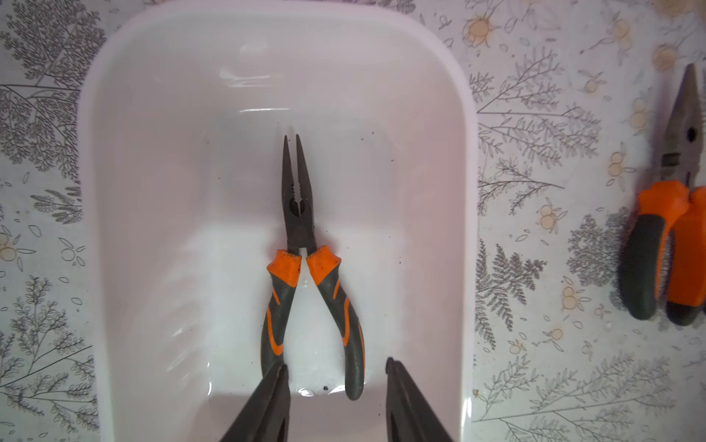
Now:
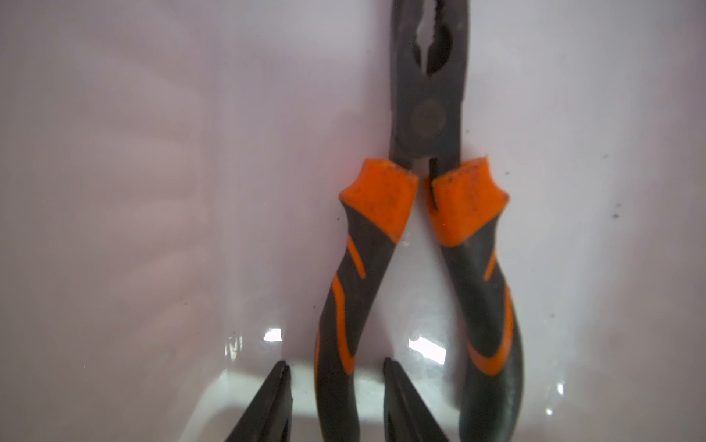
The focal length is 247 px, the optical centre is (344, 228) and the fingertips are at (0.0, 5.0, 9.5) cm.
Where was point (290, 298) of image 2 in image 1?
[241, 330]
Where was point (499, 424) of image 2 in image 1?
[351, 373]
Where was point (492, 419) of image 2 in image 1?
[350, 369]
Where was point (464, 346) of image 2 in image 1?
[336, 336]
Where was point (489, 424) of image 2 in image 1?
[347, 375]
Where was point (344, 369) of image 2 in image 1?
[274, 352]
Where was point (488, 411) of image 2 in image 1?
[348, 366]
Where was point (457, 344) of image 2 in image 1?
[333, 338]
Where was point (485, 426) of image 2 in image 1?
[349, 374]
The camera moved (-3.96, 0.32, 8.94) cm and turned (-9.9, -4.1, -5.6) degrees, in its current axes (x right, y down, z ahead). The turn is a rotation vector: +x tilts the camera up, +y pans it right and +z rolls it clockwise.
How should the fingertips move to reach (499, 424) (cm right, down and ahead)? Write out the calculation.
In image 1: (351, 373)
Lens distortion: small
Corrected for the turn = (351, 373) rotated by (9.9, 4.1, 5.6) degrees = (356, 322)
Shift in x = 356 − 499 = -143 px
Pixels from centre = 356 − 344 = 12 px
Depth = (focal length × move right − pixels from centre × move ahead) / shift = (247 × (-3.96) − 12 × 8.94) / (-143) = (-978.12 − 107.28) / (-143) = -1085.4 / (-143) = 7.6 cm
Right of the camera ≈ 4.8 cm
Down from the camera ≈ 5.6 cm
From the fingertips = (right, down, depth) − fingertips = (4.8, 5.6, 7.6) − (0.0, 5.0, 9.5) = (4.8, 0.6, -1.9) cm
Is that point where the fingertips would close? maybe
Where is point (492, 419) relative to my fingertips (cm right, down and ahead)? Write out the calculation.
In image 1: (350, 369)
Lens distortion: small
Corrected for the turn = (350, 369) rotated by (9.9, 4.1, 5.6) degrees = (356, 318)
Shift in x = 356 − 492 = -136 px
Pixels from centre = 356 − 344 = 12 px
Depth = (focal length × move right − pixels from centre × move ahead) / shift = (247 × (-3.96) − 12 × 8.94) / (-136) = (-978.12 − 107.28) / (-136) = -1085.4 / (-136) = 8.0 cm
Right of the camera ≈ 4.8 cm
Down from the camera ≈ 5.7 cm
From the fingertips = (right, down, depth) − fingertips = (4.8, 5.7, 8.0) − (0.0, 5.0, 9.5) = (4.8, 0.7, -1.5) cm
Is that point where the fingertips would close? maybe
